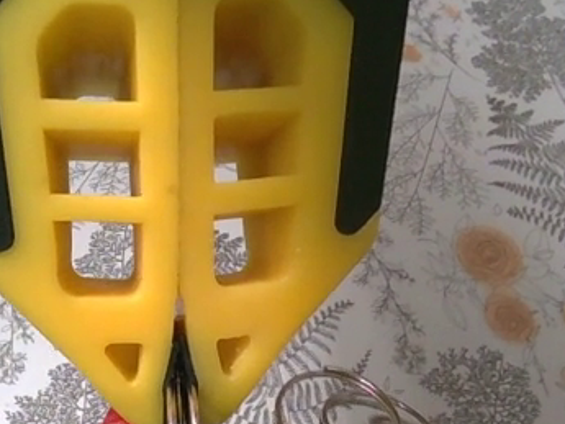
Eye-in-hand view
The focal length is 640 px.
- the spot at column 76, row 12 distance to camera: 7.4 cm.
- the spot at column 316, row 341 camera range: 33.1 cm.
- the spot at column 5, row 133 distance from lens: 7.4 cm.
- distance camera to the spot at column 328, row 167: 8.7 cm.
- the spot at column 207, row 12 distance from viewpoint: 7.8 cm.
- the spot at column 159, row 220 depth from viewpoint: 8.1 cm.
